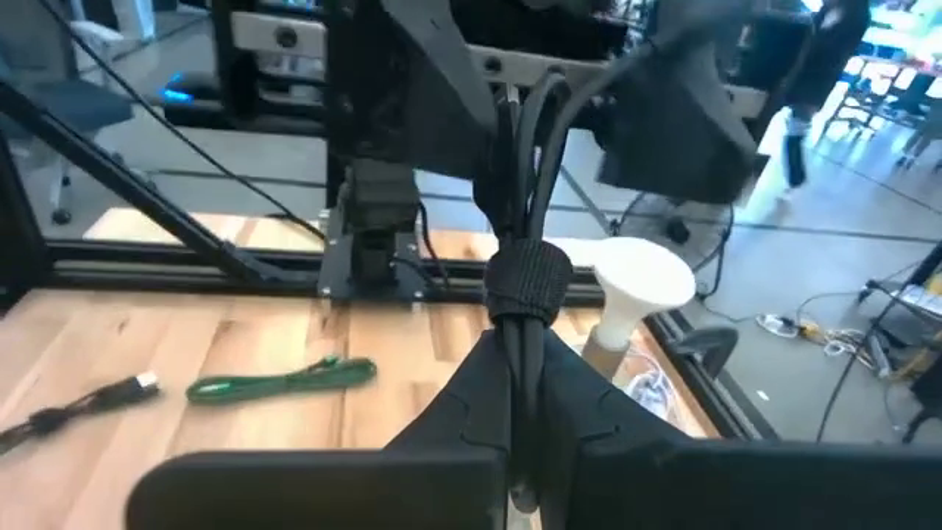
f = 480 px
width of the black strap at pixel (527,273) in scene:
1.8 cm.
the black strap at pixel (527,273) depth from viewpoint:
10.0 cm.
